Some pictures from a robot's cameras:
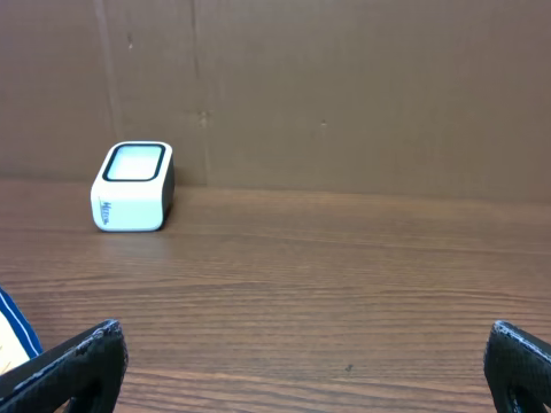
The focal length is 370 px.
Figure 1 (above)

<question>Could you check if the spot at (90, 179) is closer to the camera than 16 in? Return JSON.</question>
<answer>{"value": false}</answer>
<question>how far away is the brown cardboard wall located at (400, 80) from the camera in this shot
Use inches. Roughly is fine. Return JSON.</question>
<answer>{"value_in": 21}</answer>
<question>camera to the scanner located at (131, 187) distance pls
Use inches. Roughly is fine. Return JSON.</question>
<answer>{"value_in": 19}</answer>
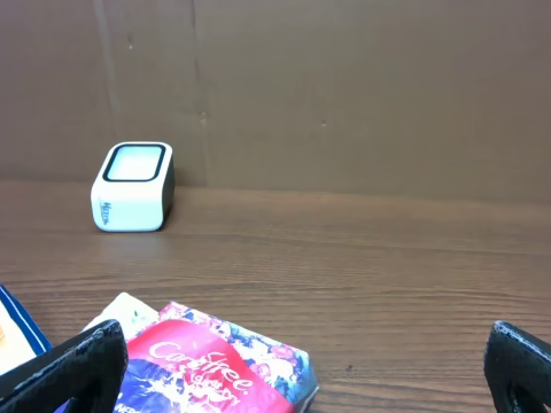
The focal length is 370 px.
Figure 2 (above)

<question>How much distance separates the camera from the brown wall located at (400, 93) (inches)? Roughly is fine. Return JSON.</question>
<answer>{"value_in": 21}</answer>
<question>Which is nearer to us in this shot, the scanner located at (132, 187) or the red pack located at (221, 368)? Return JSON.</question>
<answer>{"value": "red pack"}</answer>
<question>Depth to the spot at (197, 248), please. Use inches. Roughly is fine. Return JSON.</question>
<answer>{"value_in": 19}</answer>
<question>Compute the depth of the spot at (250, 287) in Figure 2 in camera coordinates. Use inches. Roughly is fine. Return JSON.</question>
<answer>{"value_in": 16}</answer>
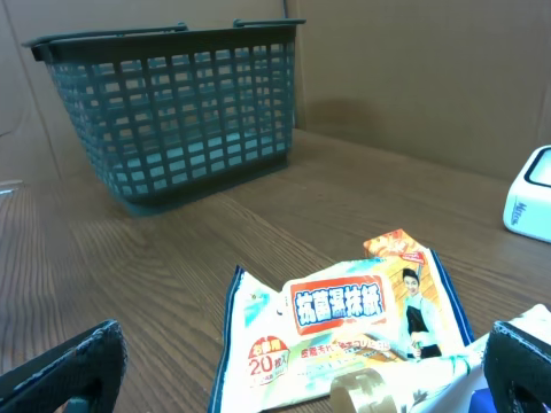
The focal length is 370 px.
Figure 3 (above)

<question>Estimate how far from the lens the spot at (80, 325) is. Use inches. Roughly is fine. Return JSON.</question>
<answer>{"value_in": 16}</answer>
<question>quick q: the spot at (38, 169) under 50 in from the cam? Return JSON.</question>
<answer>{"value": true}</answer>
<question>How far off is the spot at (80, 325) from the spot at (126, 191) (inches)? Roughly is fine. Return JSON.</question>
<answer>{"value_in": 10}</answer>
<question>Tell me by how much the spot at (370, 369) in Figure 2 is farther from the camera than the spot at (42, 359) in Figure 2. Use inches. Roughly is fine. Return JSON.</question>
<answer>{"value_in": 9}</answer>
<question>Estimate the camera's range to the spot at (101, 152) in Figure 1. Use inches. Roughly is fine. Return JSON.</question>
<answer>{"value_in": 26}</answer>
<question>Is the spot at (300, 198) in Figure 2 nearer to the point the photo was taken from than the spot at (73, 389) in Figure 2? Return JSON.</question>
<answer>{"value": false}</answer>
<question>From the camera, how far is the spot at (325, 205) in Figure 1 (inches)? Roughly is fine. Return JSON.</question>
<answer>{"value_in": 23}</answer>
